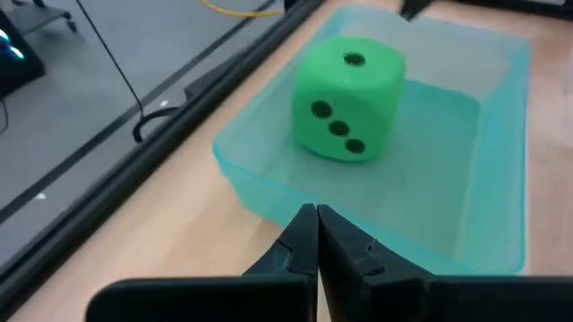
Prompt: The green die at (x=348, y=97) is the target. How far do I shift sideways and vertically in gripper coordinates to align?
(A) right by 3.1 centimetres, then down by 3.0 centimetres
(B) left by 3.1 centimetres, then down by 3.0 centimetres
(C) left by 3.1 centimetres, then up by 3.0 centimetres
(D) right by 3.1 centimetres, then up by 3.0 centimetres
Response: (D) right by 3.1 centimetres, then up by 3.0 centimetres

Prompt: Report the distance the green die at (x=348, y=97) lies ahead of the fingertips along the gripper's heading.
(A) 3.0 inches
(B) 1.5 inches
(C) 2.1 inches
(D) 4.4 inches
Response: (D) 4.4 inches

